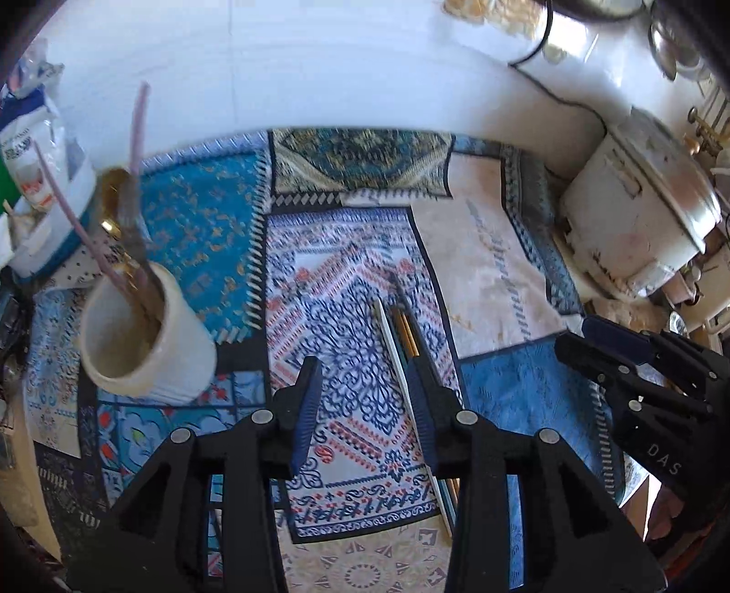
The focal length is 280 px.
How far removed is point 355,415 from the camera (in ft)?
0.711

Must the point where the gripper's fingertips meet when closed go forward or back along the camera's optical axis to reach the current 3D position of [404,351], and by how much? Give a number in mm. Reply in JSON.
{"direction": "forward", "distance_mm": 115}

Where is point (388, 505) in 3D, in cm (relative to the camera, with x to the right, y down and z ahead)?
(1.8, 17.5, 18.2)

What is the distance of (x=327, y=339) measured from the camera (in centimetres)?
24.4

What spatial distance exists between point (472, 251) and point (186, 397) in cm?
33.4

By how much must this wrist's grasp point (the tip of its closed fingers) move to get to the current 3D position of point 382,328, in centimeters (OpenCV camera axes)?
(1.5, -0.4, 12.3)

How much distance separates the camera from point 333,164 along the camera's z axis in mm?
343

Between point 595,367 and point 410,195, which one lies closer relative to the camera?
point 595,367

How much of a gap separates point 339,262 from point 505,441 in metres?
0.236

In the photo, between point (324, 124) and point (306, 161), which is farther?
point (306, 161)

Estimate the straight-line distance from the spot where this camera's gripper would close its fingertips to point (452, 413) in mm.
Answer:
57

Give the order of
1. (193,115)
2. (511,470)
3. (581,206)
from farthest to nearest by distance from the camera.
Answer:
1. (581,206)
2. (193,115)
3. (511,470)

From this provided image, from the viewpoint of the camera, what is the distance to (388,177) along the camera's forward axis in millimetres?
361

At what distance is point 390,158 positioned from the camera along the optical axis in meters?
0.348

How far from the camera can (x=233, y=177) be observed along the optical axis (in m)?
0.318

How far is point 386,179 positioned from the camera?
35.8 centimetres

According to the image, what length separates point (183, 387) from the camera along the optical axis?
0.168 m

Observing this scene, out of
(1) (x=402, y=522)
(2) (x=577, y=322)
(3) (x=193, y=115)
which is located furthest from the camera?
(2) (x=577, y=322)

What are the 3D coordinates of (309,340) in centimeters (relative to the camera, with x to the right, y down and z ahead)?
(-5.0, 4.1, 24.0)

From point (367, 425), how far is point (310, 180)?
291mm

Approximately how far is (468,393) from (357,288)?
0.485ft

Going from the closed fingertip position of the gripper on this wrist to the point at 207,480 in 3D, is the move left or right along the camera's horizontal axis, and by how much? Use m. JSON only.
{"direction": "left", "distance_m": 0.046}

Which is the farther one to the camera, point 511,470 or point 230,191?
point 230,191

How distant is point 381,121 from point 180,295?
0.996 feet

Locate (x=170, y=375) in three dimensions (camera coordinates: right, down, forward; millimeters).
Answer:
(-124, 52, 142)

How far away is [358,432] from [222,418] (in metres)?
0.114

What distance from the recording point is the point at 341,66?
0.235 meters
